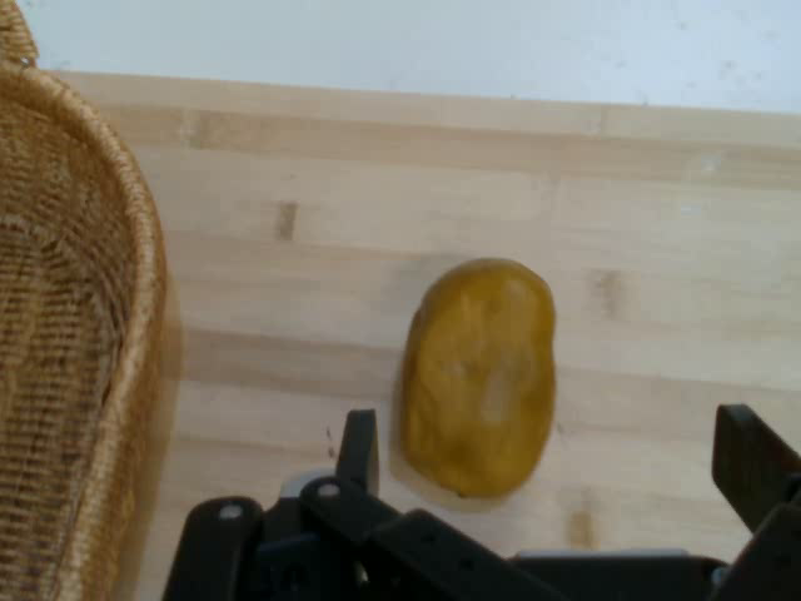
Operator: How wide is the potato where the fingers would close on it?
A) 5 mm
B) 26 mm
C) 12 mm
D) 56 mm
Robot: D)
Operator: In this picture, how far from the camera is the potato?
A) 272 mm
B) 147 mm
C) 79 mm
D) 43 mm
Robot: A)
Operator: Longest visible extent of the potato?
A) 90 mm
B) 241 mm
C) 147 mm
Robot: A)
